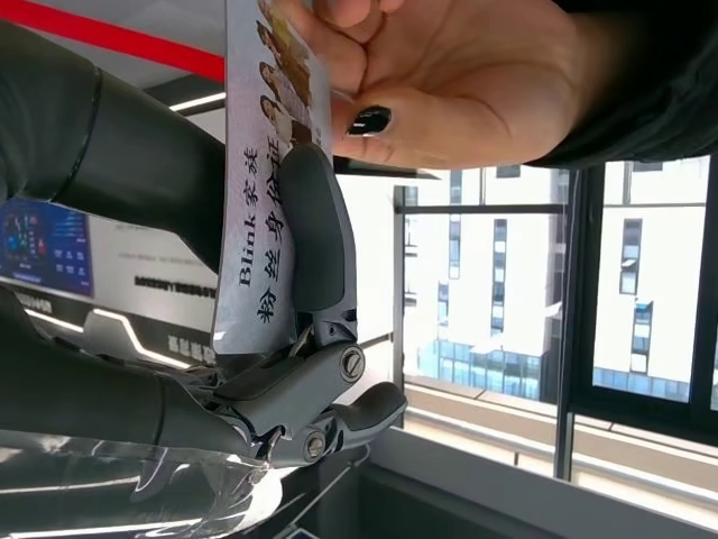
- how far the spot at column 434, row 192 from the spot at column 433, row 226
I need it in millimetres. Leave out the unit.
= 299
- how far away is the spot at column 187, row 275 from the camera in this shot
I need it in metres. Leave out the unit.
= 4.183
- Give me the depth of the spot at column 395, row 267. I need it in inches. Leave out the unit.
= 169.0
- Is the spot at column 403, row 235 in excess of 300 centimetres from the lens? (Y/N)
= Y.
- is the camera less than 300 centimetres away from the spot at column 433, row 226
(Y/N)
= N.
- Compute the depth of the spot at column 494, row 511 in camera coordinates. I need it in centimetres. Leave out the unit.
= 317.1
